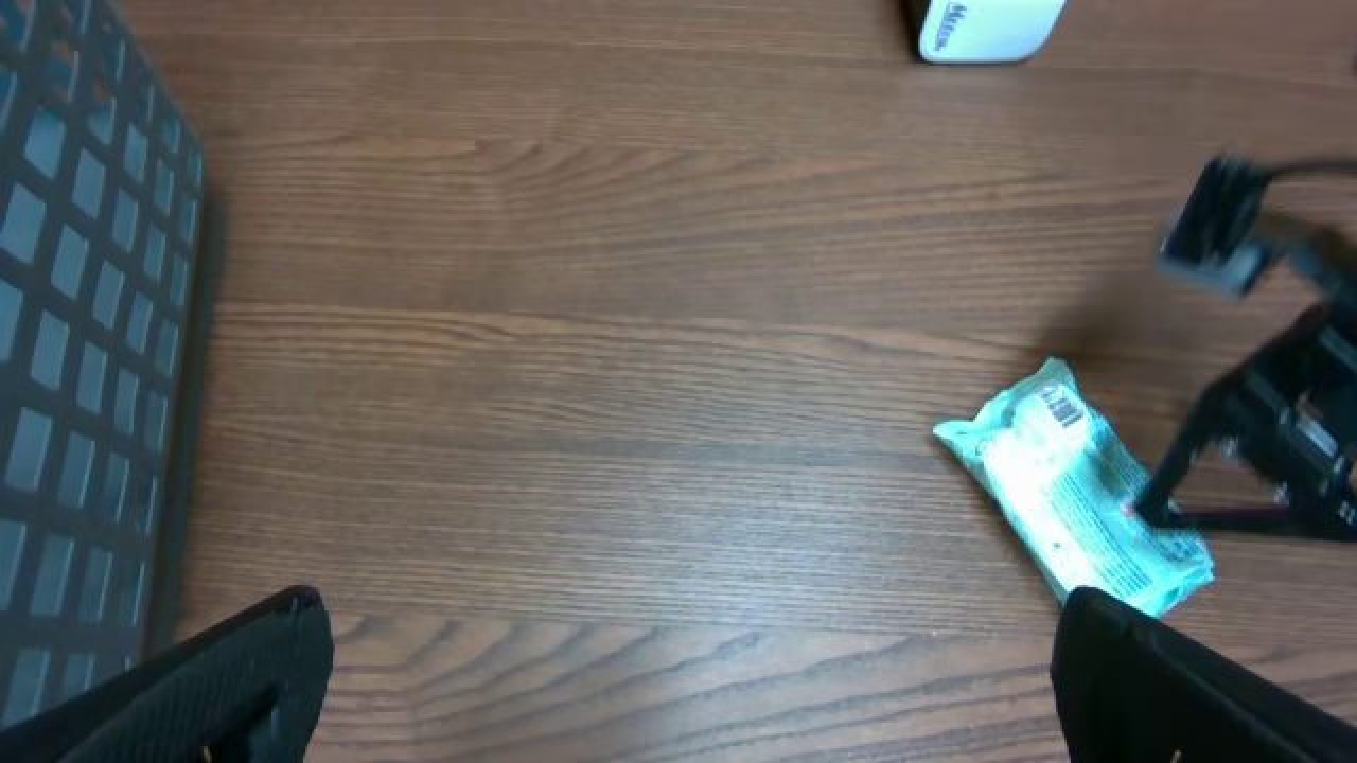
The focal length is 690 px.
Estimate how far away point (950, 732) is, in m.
0.307
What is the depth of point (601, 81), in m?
0.457
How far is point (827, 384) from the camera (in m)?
0.374
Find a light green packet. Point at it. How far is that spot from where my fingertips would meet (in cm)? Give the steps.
Where the fingertips would meet: at (673, 626), depth: about 9.5 cm
Light green packet: at (1040, 446), depth: about 33.3 cm
Ahead = object depth - fingertip depth = 33.3 - 9.5 = 23.8 cm
Right of the fingertips: about 17.6 cm
Down from the fingertips: about -0.3 cm
Straight-line distance = sqrt(ahead^2 + right^2 + down^2) = sqrt(23.8^2 + 17.6^2 + (-0.3)^2) = 29.6 cm
